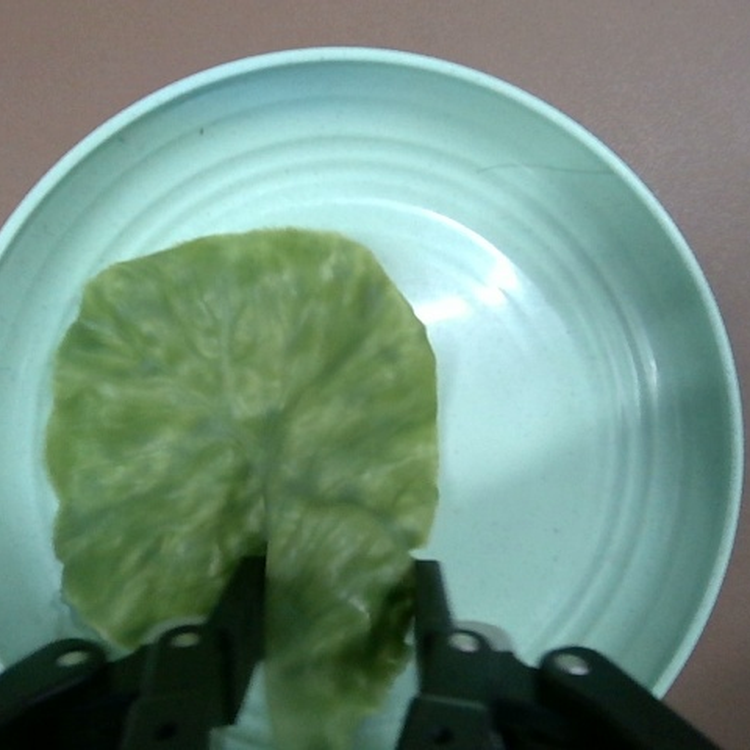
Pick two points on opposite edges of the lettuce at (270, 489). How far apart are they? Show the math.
Real size ≈ 9.6 cm
Edges: (53, 489), (438, 489)
Size in the image = 438 - 53 = 385 px
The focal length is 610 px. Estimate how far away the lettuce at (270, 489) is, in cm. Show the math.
Depth = focal length * real size / size in the image = 610 * 9.6 / 385 = 15.2 cm
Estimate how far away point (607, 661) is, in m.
0.110
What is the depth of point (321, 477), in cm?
14.8
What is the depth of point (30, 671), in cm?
10.9
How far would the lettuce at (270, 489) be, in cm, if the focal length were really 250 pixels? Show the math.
Depth = focal length * real size / size in the image = 250 * 9.6 / 385 = 6.2 cm
